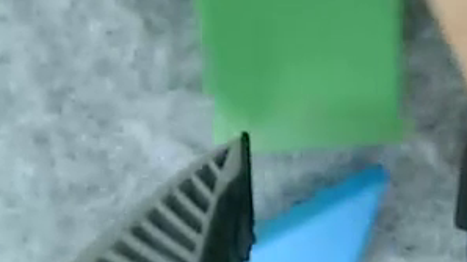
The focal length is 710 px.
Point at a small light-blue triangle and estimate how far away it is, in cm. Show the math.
Position in the image: (320, 242)
Edge pixels: (274, 218), (365, 250)
Size in the image = √((365 − 274)² + (250 − 218)²) = 96 px
Physical size ≈ 1.9 cm
Distance = focal length × physical size ÷ size in the image = 710 × 1.9 ÷ 96 = 14.1 cm
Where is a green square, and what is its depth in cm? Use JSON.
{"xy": [304, 50], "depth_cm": 11.8}
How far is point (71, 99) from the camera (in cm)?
12.9
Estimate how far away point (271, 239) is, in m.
0.14
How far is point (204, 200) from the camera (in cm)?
10.3
